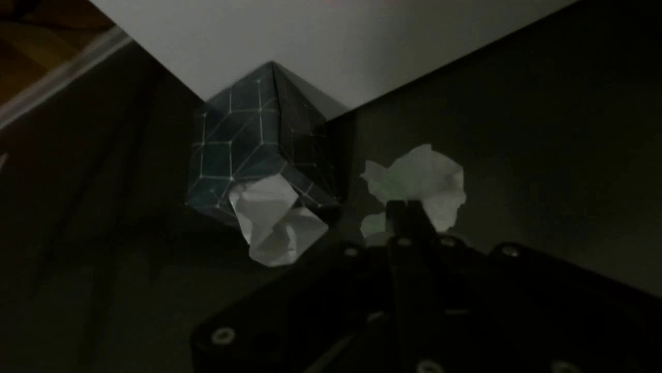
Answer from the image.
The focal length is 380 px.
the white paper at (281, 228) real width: 8.8 cm
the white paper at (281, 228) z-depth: 37.2 cm
